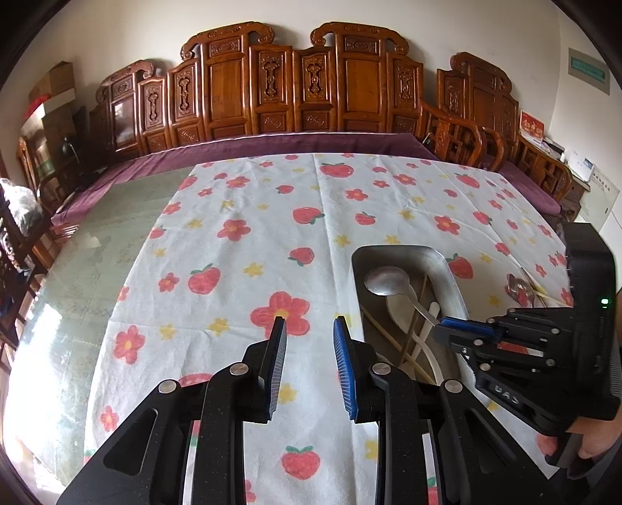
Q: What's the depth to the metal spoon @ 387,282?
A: I'd say 22.6 centimeters.
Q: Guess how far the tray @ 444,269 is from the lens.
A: About 25.9 centimeters.
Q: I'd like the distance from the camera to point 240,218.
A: The camera is 40.1 centimeters from point 240,218.
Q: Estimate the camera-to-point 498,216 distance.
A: Its depth is about 42.9 centimeters.
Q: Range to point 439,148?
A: It's roughly 90.5 centimeters from the lens.
